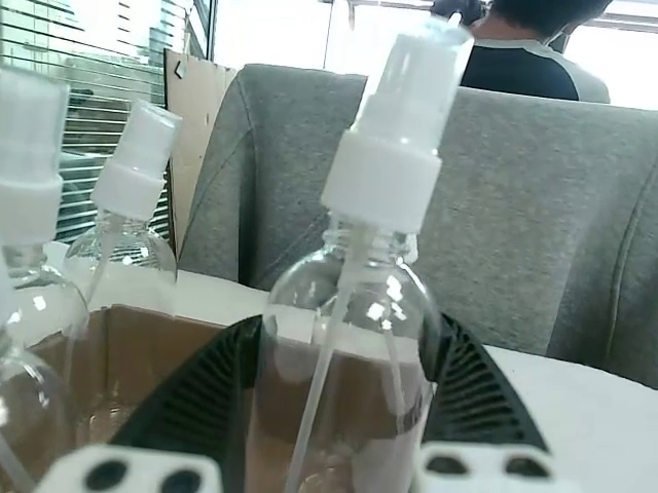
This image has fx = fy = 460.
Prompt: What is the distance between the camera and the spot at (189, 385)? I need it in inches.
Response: Roughly 3.8in from the viewpoint.

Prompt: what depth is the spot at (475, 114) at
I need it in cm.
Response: That's 35.0cm.

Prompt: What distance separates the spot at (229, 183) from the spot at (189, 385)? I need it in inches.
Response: My estimate is 14.3in.

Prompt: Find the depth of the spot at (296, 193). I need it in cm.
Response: The spot at (296, 193) sits about 41.3cm away.

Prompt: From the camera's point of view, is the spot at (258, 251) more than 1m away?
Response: No.

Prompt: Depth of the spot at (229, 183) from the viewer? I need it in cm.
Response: It's 44.1cm away.

